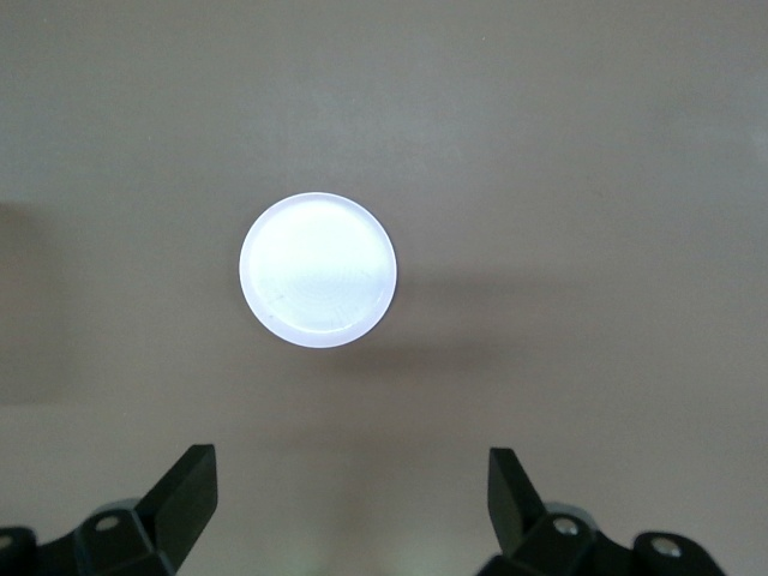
Operator: What depth does the camera see the white plate at pixel x=318, y=270 at (inches)?
Robot: Estimated at 21.7 in.
Operator: Before the grasp: does the white plate at pixel x=318, y=270 fit within a 20 in grip aperture? Write 1 for yes and 0 for no.
Robot: 1
